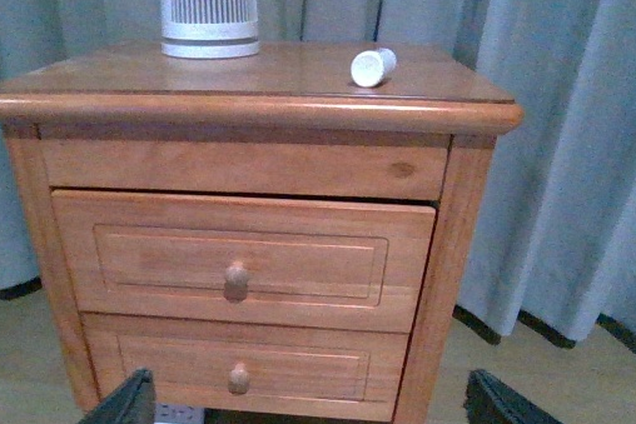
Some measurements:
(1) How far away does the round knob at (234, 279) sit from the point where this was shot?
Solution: 521 mm.
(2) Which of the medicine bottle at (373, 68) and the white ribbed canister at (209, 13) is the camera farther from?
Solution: The white ribbed canister.
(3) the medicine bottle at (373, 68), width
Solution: 30 mm.
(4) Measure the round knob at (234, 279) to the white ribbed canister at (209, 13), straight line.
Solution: 333 mm.
